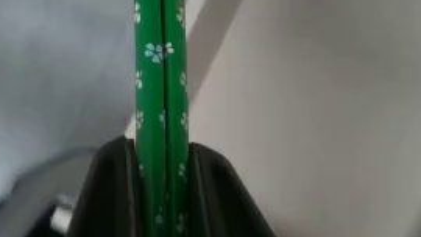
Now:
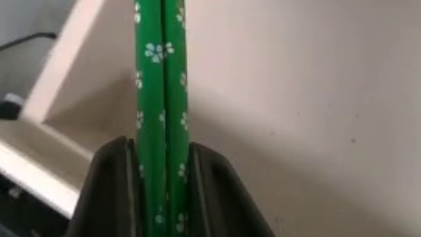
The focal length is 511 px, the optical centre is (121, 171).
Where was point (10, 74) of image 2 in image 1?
[61, 178]
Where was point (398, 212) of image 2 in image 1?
out of view
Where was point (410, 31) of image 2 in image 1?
[355, 128]
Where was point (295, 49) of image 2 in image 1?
[277, 145]
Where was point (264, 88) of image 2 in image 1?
[258, 174]
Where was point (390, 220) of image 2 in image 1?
out of view
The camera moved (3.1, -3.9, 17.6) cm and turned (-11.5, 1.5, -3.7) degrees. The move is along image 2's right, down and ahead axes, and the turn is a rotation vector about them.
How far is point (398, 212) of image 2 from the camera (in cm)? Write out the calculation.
Match in image 1: out of view, so can't triangulate
Depth by eye: about 43.8 cm
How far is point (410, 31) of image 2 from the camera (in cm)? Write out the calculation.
Match in image 1: (355, 128)
Lens distortion: small
With the camera's turn undone = (355, 128) rotated by (11.5, -1.5, 3.7) degrees = (352, 38)
Shift in x = 352 - 410 = -58 px
Pixels from centre = 352 - 121 = 231 px
Depth = (focal length * move right - pixels from centre * move ahead) / shift = (511 * 3.1 - 231 * 17.6) / (-58) = (1584.1 - 4065.6) / (-58) = -2481.5 / (-58) = 42.8 cm
